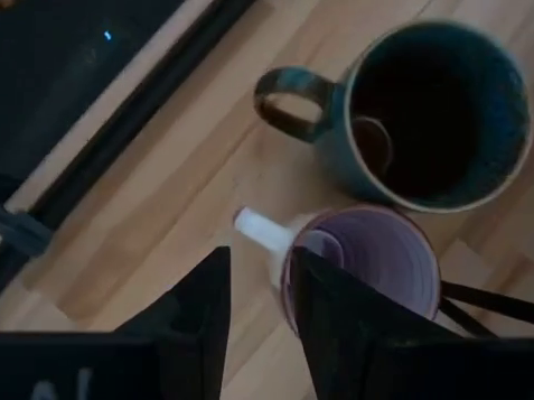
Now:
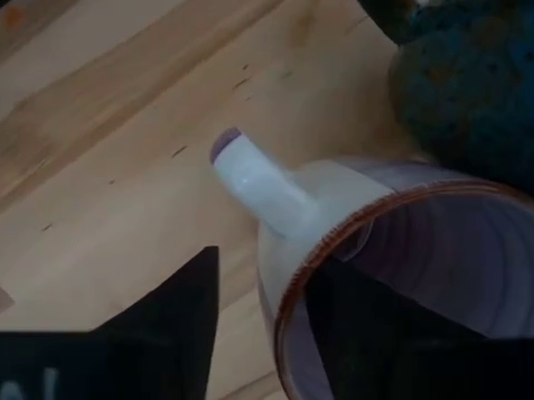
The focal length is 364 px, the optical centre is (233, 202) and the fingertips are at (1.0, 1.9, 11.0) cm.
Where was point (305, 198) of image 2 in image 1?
[281, 228]
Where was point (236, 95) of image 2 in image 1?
[234, 194]
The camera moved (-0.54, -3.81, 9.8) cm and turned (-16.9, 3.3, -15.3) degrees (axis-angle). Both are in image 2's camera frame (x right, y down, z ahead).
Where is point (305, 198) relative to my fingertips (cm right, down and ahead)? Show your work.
In image 1: (281, 228)
Lens distortion: small
Without the rotation = (281, 228) rotated by (16.9, -3.3, 15.3) degrees = (266, 130)
Shift in y = 130 - 198 = -68 px
Pixels from centre = 130 - 202 = -72 px
Depth = (focal length * move down - pixels from centre * move ahead) / shift = (364 * (-3.81) - (-72) * 9.8) / (-68) = (-1386.84 - (-705.6)) / (-68) = -681.24 / (-68) = 10.0 cm
Right of the camera = (x - centre x) * depth / focal length = (305 - 233) * 10.0 / 364 = 2.0 cm
Down from the camera = (y - centre y) * depth / focal length = (198 - 202) * 10.0 / 364 = -0.1 cm
Offset = (right, down, depth) - fingertips = (2.0, -0.1, 10.0) - (1.0, 1.9, 11.0) = (1.0, -2.0, -1.0) cm
Between the fingers? no
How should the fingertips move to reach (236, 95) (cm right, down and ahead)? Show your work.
In image 1: (234, 194)
Lens distortion: small
Without the rotation = (234, 194) rotated by (16.9, -3.3, 15.3) degrees = (230, 82)
Shift in y = 82 - 95 = -13 px
Pixels from centre = 82 - 202 = -120 px
Depth = (focal length * move down - pixels from centre * move ahead) / shift = (364 * (-3.81) - (-120) * 9.8) / (-13) = (-1386.84 - (-1176)) / (-13) = -210.84 / (-13) = 16.2 cm
Right of the camera = (x - centre x) * depth / focal length = (236 - 233) * 16.2 / 364 = 0.1 cm
Down from the camera = (y - centre y) * depth / focal length = (95 - 202) * 16.2 / 364 = -4.8 cm
Offset = (right, down, depth) - fingertips = (0.1, -4.8, 16.2) - (1.0, 1.9, 11.0) = (-0.9, -6.7, 5.2) cm
Between the fingers? no
